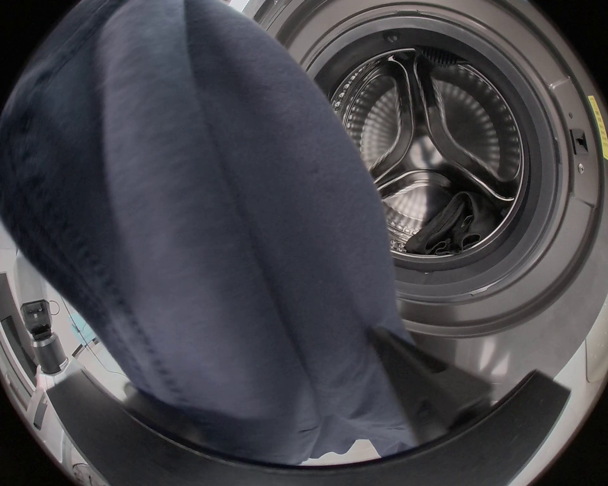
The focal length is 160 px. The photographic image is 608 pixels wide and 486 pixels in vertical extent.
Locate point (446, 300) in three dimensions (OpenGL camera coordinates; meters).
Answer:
(0.174, -0.071, -0.157)

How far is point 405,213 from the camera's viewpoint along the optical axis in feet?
1.404

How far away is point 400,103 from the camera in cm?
27.3

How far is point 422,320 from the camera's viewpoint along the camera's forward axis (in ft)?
0.639

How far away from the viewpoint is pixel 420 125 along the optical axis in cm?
26.9

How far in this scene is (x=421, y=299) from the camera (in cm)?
18.4

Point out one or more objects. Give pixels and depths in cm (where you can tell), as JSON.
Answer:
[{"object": "dark garment", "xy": [449, 228], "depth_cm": 21.6}, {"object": "drum", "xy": [443, 126]}]

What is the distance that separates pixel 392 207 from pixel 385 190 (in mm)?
57

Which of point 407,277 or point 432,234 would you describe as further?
point 432,234

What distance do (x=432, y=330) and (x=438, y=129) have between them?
15.38 inches

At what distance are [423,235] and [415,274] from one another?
0.324 ft

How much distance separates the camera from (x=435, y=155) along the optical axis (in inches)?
11.25

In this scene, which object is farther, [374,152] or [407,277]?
[374,152]

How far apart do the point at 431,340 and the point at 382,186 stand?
0.393m

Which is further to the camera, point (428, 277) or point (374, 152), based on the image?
point (374, 152)

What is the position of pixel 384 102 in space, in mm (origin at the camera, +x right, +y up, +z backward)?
(190, 336, -295)

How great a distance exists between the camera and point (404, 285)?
20.0 cm

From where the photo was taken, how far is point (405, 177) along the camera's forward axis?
1.213 ft
